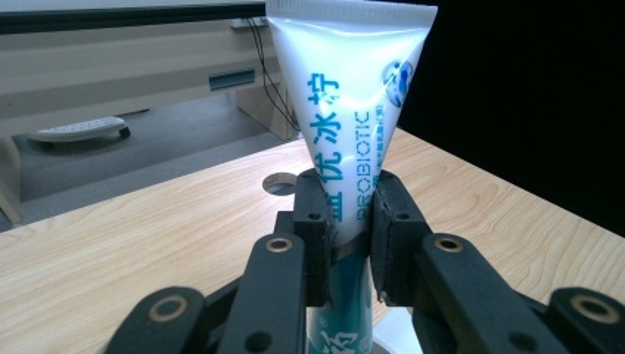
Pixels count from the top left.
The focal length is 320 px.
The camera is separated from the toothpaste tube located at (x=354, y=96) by 0.078 m.
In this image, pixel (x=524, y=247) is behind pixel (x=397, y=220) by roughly 0.249 m.
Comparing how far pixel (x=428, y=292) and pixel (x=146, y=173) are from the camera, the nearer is pixel (x=428, y=292).
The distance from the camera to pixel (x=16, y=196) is 1.173 m.
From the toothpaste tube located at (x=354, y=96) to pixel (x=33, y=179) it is 1.689 m.
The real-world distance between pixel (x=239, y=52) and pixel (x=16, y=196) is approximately 0.995 m.
